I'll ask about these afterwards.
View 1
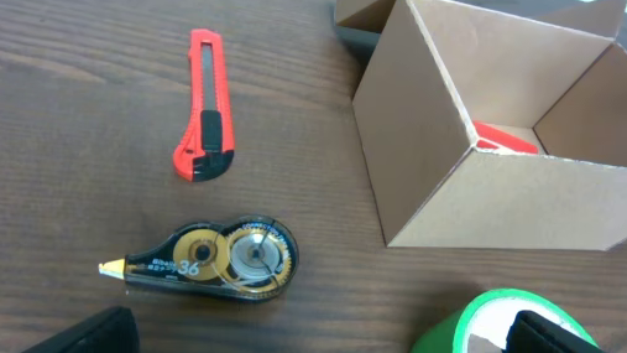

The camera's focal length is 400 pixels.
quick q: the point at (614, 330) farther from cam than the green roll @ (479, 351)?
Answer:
Yes
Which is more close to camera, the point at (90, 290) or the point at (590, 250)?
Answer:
The point at (90, 290)
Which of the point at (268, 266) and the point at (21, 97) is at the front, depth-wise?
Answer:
The point at (268, 266)
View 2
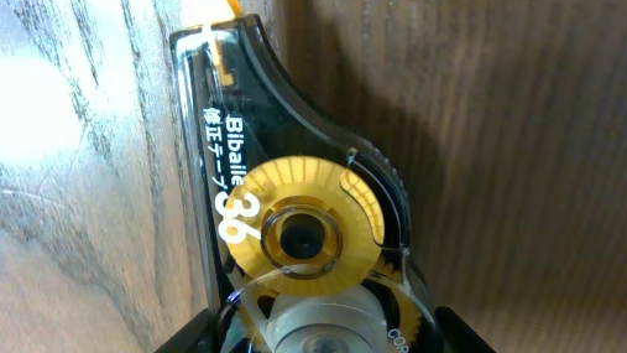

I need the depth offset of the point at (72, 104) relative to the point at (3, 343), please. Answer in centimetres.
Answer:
About -3.5 centimetres
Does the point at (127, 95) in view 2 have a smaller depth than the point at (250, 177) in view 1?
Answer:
Yes
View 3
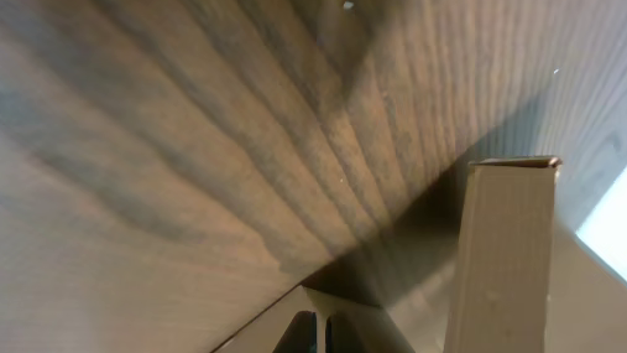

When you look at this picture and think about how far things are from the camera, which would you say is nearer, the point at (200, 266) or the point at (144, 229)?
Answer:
The point at (144, 229)
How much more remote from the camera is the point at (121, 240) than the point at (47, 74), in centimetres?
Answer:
About 4.1 centimetres
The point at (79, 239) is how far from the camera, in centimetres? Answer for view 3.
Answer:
About 10.8 centimetres
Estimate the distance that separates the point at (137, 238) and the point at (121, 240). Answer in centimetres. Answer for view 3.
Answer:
About 0.5 centimetres
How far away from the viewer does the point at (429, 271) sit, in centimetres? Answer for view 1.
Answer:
About 27.9 centimetres
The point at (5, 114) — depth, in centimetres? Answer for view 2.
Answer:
About 9.0 centimetres
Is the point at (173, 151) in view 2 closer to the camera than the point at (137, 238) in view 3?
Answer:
Yes
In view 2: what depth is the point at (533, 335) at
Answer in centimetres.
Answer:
About 12.4 centimetres
